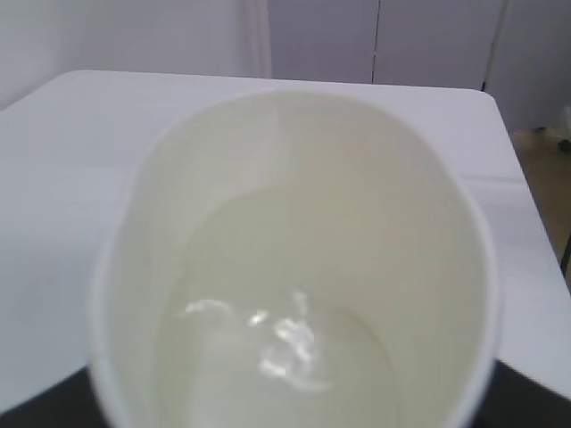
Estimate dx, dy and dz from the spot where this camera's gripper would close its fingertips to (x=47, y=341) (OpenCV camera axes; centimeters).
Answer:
(-14.9, 5.2, 15.3)

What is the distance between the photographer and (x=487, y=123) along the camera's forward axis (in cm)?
48.7

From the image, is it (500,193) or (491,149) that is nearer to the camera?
(500,193)

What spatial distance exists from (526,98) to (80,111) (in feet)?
5.57

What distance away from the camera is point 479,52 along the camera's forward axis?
154.5 centimetres

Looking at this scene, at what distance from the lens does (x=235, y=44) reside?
4.067 feet

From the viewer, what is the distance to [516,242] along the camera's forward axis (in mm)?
335

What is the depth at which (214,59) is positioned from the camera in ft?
3.67

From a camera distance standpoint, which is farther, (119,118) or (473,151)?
(119,118)

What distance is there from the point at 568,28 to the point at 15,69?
170.4cm

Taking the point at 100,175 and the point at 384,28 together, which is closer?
the point at 100,175

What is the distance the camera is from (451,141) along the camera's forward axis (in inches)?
18.06

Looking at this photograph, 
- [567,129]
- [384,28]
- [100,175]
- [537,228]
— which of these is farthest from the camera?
[567,129]

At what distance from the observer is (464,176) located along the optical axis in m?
0.41

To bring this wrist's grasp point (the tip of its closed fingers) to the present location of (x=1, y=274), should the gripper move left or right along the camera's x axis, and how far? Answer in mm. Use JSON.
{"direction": "left", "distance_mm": 208}

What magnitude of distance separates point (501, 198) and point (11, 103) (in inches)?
22.97

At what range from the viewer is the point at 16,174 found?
16.81 inches

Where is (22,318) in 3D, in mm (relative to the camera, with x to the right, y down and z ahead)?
(-170, 77, 287)

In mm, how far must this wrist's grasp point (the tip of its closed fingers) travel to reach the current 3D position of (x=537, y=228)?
300

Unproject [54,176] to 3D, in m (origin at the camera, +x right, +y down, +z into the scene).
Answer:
(-0.220, -0.022, 0.423)

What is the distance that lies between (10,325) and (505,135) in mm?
471

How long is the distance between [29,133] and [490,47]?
1.51m

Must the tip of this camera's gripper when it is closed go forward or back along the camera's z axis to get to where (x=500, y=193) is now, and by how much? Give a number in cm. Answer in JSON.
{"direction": "forward", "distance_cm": 26.6}

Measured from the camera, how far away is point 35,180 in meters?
0.42

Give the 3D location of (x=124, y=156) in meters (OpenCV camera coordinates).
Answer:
(-0.164, -0.044, 0.450)

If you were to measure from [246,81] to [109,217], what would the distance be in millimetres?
305

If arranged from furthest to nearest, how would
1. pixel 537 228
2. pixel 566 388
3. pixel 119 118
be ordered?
1. pixel 119 118
2. pixel 537 228
3. pixel 566 388
